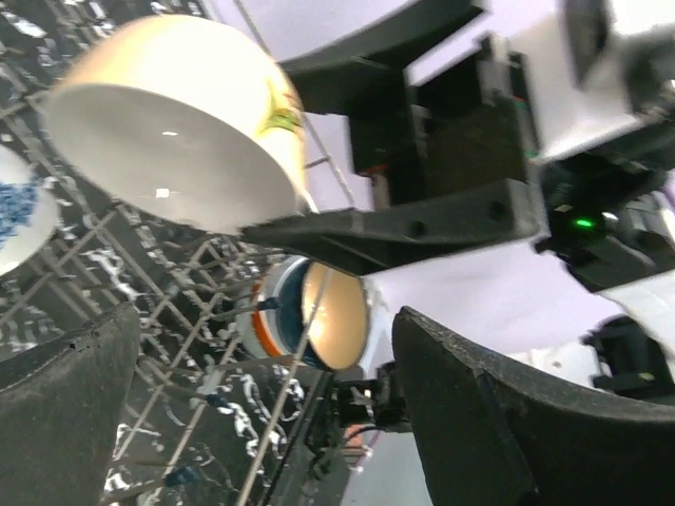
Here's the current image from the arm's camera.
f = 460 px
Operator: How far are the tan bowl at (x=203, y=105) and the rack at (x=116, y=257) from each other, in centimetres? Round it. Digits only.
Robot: 31
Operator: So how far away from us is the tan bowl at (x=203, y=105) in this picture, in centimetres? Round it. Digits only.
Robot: 15
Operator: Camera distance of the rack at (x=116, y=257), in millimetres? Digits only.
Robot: 432
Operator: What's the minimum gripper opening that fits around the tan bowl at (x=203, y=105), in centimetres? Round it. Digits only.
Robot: 10
